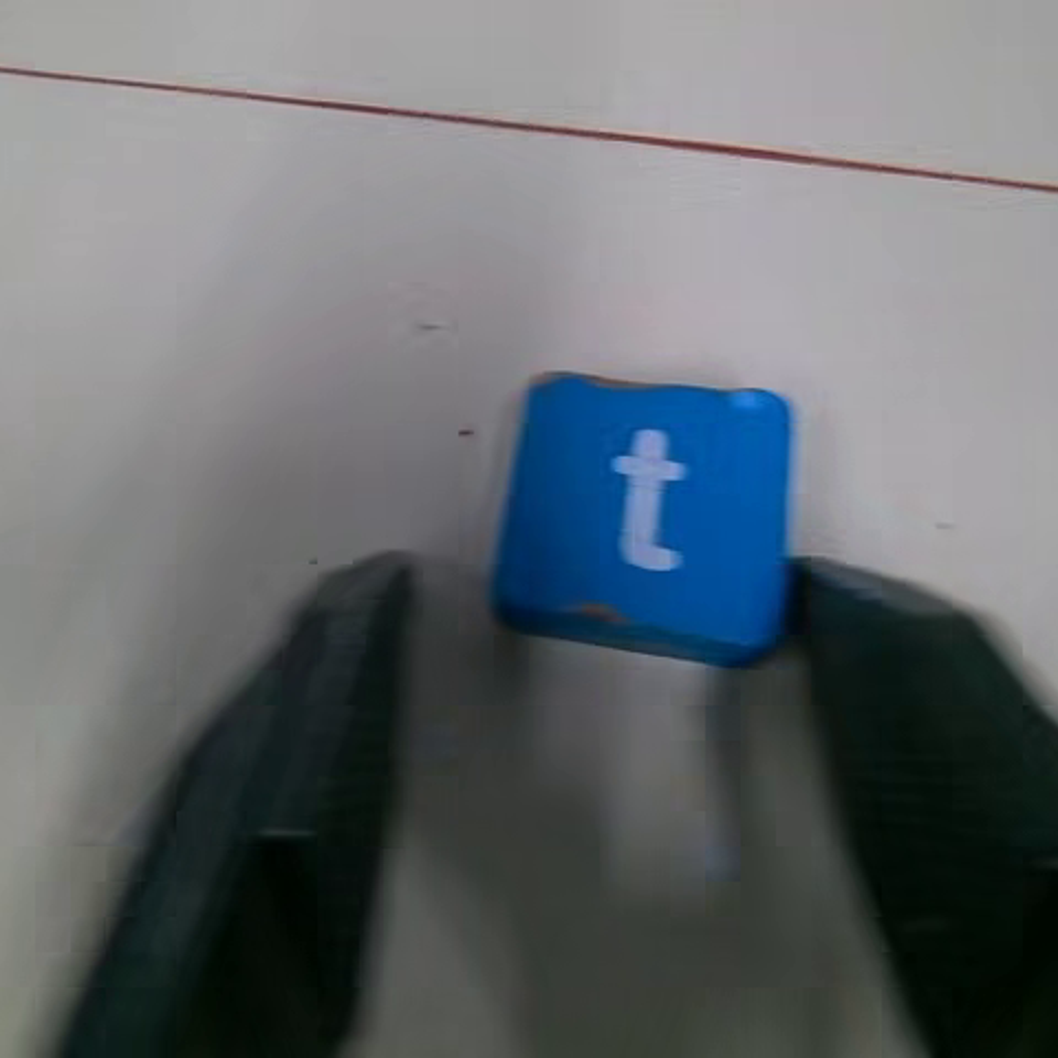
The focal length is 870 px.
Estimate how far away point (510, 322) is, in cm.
12.4
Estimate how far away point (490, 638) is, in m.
0.10
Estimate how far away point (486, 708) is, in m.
0.10
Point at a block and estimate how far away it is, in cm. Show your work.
Pixel: (642, 541)
Endpoints: (510, 494), (785, 534)
Size in pixels = sqrt((785 - 510)**2 + (534 - 494)**2) = 278 px
Actual size ~ 3.1 cm
Depth = focal length * actual size / size in pixels = 870 * 3.1 / 278 = 9.7 cm
